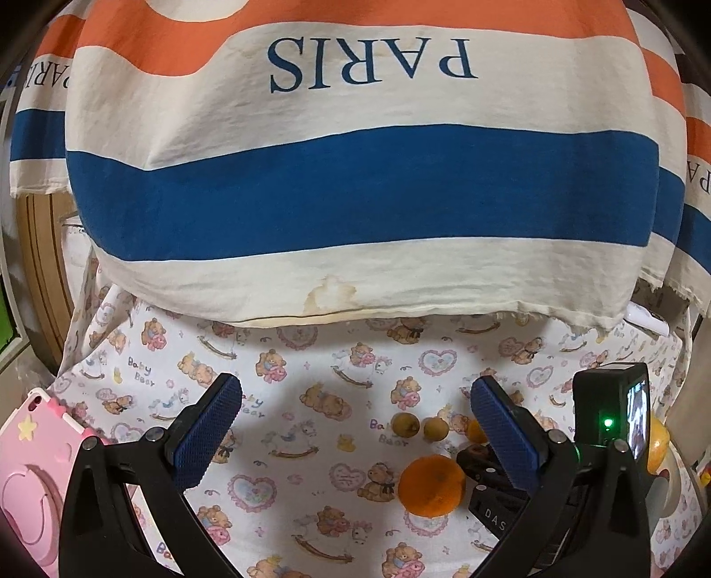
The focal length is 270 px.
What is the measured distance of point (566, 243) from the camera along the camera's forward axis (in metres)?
0.114

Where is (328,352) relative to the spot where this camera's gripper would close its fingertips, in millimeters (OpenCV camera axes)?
(-23, 15, 109)

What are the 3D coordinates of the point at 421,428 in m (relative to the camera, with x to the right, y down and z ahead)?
(0.064, 0.125, 0.231)

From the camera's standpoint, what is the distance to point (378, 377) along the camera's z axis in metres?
0.247

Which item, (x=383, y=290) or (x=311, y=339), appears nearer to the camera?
(x=383, y=290)

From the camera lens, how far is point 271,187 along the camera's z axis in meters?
0.138

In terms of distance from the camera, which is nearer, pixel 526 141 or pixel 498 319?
pixel 526 141

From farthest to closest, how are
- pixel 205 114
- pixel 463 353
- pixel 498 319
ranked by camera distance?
pixel 463 353
pixel 498 319
pixel 205 114

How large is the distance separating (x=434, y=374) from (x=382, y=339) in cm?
6.6

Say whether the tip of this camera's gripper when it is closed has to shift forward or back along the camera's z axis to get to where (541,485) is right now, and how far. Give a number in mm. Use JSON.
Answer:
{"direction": "back", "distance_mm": 86}

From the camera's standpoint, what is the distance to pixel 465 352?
23.4 centimetres

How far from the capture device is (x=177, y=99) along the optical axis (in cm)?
11.0

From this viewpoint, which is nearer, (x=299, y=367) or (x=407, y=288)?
(x=407, y=288)

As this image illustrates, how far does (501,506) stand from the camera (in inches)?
4.11

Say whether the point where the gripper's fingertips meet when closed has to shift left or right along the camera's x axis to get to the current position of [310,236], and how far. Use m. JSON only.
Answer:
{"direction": "left", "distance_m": 0.023}

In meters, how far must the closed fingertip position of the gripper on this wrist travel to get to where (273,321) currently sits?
0.055

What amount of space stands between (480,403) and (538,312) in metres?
0.074

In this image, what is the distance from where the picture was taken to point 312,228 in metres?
0.143

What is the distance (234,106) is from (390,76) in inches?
3.45

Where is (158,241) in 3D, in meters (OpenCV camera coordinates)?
(-0.115, -0.033, 0.129)

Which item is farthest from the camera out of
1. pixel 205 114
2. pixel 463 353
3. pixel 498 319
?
pixel 463 353

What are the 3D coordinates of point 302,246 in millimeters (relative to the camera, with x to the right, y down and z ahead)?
(-28, -27, 146)

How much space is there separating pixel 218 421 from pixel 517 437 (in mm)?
102

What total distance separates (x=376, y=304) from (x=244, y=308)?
7.6 cm

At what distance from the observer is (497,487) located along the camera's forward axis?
128 millimetres

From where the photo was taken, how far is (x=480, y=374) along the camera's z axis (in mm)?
243

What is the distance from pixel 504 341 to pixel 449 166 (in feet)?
0.562
